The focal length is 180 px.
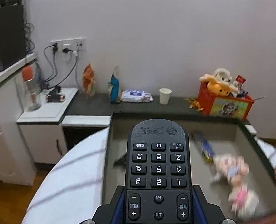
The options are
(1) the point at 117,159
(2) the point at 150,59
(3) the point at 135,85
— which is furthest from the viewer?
(3) the point at 135,85

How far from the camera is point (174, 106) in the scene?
1.111 m

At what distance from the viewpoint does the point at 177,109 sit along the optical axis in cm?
108.3

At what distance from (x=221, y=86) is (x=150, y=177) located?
3.114 ft

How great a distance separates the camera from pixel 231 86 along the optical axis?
91.3 centimetres

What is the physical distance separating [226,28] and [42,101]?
125.6cm

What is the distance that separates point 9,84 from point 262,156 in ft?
3.608

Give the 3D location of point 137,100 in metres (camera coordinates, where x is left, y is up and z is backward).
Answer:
(0.003, 0.069, -1.111)

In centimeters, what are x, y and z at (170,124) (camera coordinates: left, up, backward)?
(-2.5, -0.9, -13.3)

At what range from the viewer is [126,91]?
46.95 inches

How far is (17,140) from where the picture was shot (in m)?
0.879

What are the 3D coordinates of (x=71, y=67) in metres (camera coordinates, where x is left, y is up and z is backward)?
(0.448, 0.314, -1.122)

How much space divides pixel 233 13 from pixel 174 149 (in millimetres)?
1199

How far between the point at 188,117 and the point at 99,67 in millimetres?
915

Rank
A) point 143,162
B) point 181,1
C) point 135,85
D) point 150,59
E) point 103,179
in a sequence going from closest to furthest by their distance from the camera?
point 143,162 < point 103,179 < point 181,1 < point 150,59 < point 135,85

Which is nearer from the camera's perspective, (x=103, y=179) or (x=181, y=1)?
(x=103, y=179)

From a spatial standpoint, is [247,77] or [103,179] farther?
[247,77]

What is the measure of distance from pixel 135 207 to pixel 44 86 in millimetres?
1279

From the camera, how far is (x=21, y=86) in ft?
2.866

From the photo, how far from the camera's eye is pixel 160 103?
1.135 metres

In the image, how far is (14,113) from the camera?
2.796 feet

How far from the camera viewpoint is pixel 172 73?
1159 millimetres

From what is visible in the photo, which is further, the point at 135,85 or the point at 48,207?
the point at 135,85
